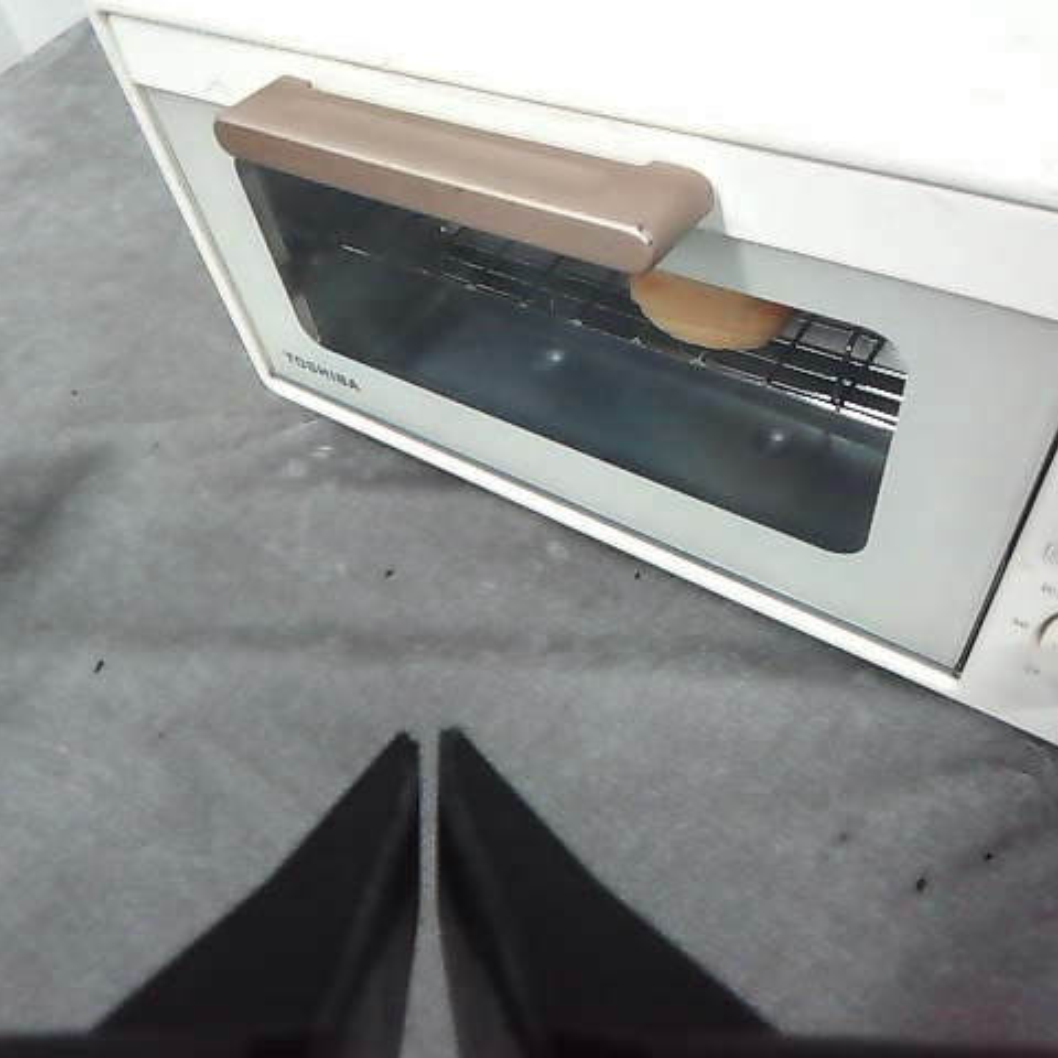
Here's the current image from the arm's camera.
Q1. i need the depth for the beige handle at (605, 210)
A1. 8.4 inches.

Q2. Is the beige handle at (605, 210)'s width bigger than 2 inches? (Y/N)
A2. N.

